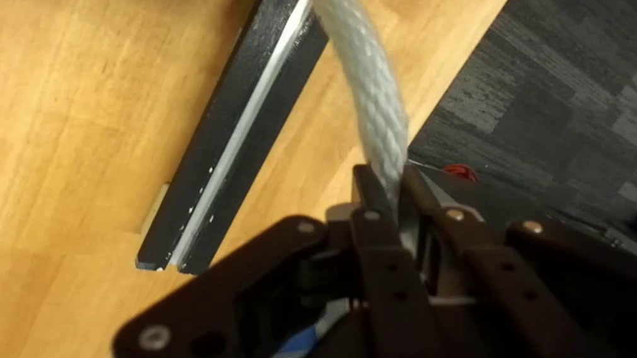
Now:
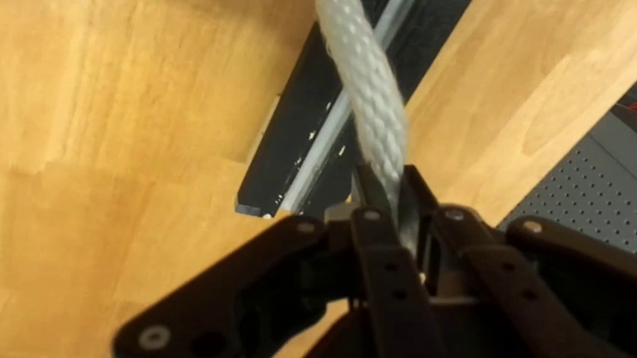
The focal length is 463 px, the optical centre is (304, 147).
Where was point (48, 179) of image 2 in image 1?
out of view
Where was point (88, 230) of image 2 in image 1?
[3, 301]
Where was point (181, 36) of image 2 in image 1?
[95, 147]
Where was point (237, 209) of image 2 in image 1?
[137, 267]
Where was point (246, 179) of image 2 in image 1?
[145, 242]
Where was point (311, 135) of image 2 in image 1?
[191, 209]
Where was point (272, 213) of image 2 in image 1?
[163, 267]
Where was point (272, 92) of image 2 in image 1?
[162, 181]
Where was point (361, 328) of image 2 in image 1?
on the gripper
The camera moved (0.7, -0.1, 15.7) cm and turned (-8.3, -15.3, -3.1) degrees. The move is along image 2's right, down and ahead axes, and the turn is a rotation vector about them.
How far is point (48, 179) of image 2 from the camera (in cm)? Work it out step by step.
Same point in image 1: out of view, so can't triangulate
Depth by eye ≈ 33.9 cm
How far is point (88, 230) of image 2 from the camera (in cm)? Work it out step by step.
Same point in image 1: (3, 301)
Lens distortion: small
Without the rotation = (3, 301) rotated by (8.3, 15.3, 3.1) degrees = (158, 205)
Parallax in x = 158 - 88 = 70 px
Pixels from centre = 158 - 304 = -146 px
Depth = (focal length * move right - pixels from centre * move ahead) / parallax = (463 * 0.7 - (-146) * 15.7) / 70 = (324.1 - (-2292.2)) / 70 = 2616.3 / 70 = 37.4 cm
